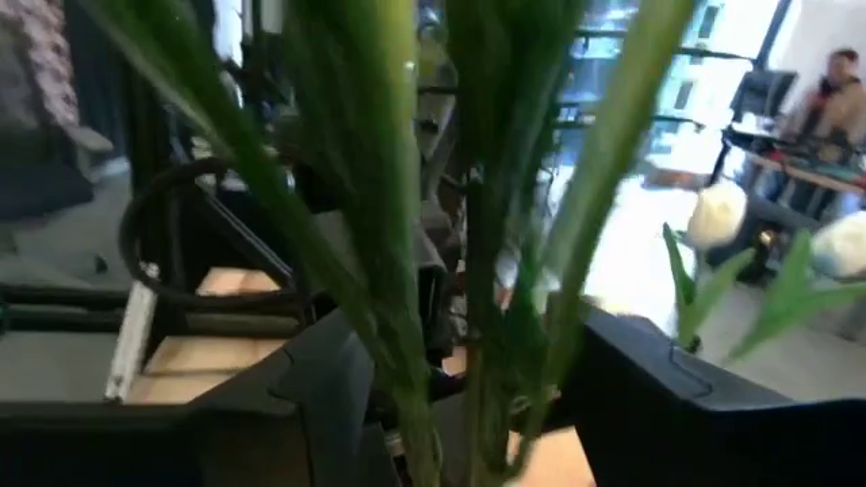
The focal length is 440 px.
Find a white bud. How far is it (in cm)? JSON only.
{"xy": [723, 200], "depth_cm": 28.9}
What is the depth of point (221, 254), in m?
0.777
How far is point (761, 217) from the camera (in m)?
2.981
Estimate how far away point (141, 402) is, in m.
0.471
